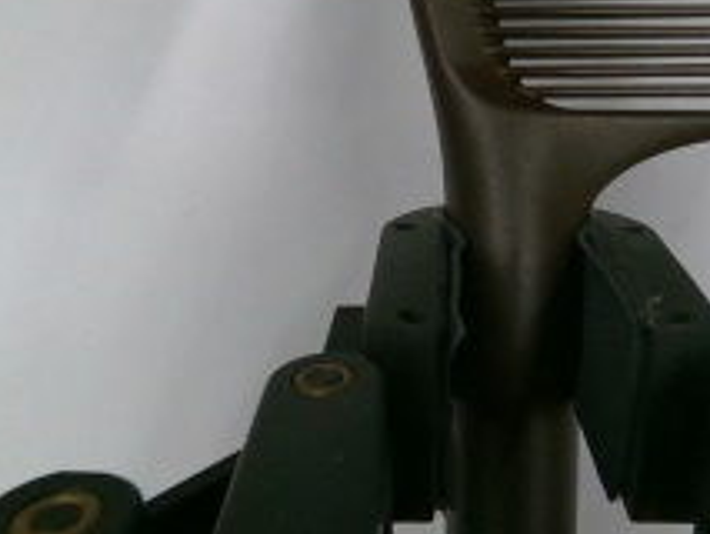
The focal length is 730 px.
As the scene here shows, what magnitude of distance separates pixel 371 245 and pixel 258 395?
0.123ft

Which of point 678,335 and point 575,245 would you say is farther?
point 575,245

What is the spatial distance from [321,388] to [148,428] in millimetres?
90

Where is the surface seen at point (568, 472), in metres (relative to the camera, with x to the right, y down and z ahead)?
(0.030, 0.029, 0.097)

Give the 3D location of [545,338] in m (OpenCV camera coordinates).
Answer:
(0.026, 0.010, 0.095)

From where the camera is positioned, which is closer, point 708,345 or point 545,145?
point 708,345

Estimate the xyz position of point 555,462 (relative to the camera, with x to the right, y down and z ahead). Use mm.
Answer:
(27, 27, 96)

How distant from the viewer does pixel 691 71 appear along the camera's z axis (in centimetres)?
9.1

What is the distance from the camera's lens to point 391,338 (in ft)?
0.256

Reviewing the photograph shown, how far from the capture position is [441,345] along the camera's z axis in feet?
0.259

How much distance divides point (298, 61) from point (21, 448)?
9.7 cm

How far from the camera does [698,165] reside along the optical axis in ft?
0.432

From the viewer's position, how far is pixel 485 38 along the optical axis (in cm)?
9.6

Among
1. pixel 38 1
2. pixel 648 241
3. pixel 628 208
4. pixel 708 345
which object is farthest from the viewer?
pixel 38 1

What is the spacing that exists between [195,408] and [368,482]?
9.7cm

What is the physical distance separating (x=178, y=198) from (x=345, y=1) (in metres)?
0.052

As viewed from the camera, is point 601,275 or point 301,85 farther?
point 301,85

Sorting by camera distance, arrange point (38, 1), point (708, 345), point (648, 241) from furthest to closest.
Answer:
point (38, 1) → point (648, 241) → point (708, 345)

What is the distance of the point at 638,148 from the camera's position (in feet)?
0.301

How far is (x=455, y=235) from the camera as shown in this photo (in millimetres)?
99

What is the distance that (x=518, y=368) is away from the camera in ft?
0.313

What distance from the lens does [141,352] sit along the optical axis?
6.05 inches
